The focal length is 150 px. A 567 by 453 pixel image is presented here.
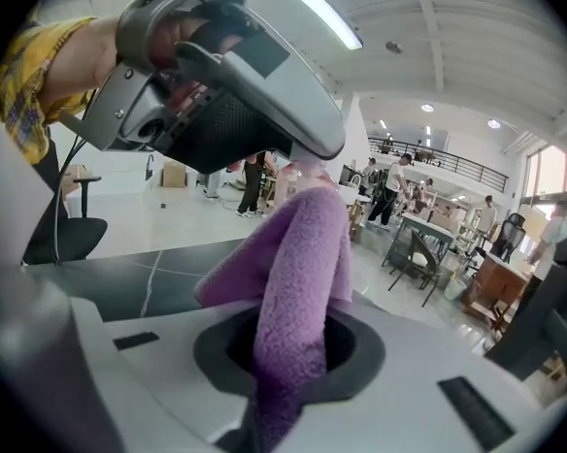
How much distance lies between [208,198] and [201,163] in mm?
3549

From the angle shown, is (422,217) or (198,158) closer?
(198,158)

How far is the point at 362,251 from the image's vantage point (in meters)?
2.095

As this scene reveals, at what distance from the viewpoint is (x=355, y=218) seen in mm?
2083

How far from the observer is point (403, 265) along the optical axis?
5.475ft

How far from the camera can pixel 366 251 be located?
210.0cm

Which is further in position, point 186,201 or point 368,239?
point 186,201

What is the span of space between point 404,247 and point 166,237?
3111mm

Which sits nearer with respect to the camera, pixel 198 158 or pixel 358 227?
pixel 198 158

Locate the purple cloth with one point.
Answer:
(298,284)

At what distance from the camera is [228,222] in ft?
7.269

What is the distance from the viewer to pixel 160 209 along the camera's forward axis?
214.5 centimetres

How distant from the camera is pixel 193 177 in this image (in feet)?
12.533

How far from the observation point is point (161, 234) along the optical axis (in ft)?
5.009

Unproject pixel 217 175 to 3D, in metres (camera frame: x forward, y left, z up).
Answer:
(3.017, 1.461, 1.128)

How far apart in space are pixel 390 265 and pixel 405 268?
660 millimetres

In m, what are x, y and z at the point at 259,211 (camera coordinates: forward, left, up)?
(2.896, 0.474, 0.288)

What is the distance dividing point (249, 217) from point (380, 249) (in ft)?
7.468
